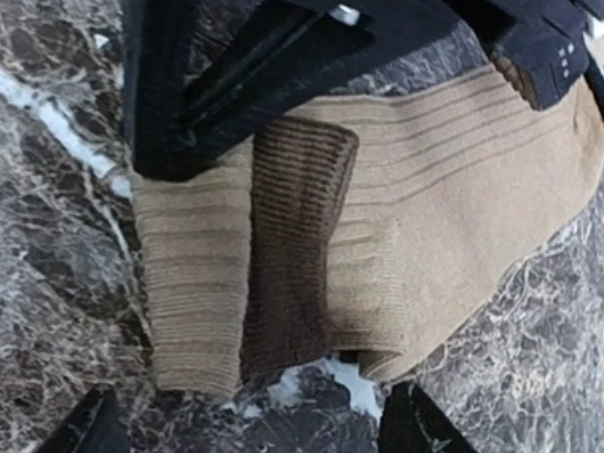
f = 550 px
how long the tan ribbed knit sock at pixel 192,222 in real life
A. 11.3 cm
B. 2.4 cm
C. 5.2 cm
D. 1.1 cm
C

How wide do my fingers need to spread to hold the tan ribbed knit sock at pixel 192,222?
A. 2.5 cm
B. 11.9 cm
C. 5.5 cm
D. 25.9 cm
A

